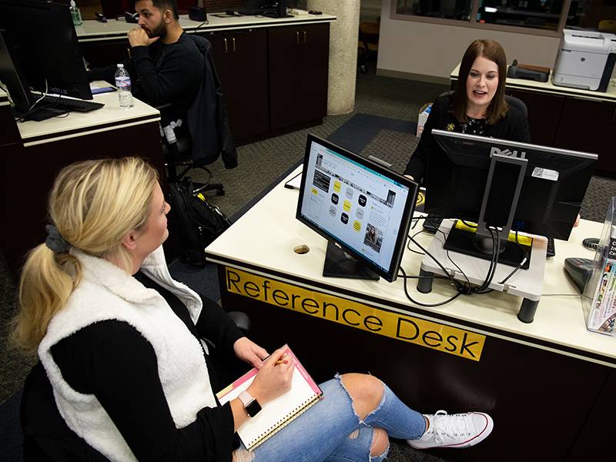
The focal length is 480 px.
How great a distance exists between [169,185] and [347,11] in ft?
9.24

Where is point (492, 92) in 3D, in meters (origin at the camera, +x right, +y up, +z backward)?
(0.81, 0.61, -2.13)

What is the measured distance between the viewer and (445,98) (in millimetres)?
2281

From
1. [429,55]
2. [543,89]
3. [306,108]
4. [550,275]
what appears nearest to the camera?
[550,275]

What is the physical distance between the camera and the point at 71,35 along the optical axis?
2.26m

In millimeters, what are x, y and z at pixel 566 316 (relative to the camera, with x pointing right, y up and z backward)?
(726, -241, -1361)

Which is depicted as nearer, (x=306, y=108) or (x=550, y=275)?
(x=550, y=275)

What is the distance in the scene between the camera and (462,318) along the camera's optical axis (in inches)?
53.4

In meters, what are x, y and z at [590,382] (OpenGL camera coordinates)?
(0.77, -0.41, -1.33)

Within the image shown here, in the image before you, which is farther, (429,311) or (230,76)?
(230,76)

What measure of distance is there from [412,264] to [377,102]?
421cm

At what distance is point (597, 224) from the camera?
5.98 ft

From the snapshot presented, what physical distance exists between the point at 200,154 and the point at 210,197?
566mm

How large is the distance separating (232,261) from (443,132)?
0.78 meters

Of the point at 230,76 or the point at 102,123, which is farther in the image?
the point at 230,76

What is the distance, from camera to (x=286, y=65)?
13.7 feet

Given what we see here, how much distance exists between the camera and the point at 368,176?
53.2 inches

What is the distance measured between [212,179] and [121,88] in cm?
114

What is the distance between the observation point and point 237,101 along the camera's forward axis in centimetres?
399

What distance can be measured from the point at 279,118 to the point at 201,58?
1746 millimetres

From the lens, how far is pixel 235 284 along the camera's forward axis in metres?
1.68

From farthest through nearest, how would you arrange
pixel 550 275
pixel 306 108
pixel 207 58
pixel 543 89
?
pixel 306 108, pixel 543 89, pixel 207 58, pixel 550 275

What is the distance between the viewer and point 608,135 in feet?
11.9
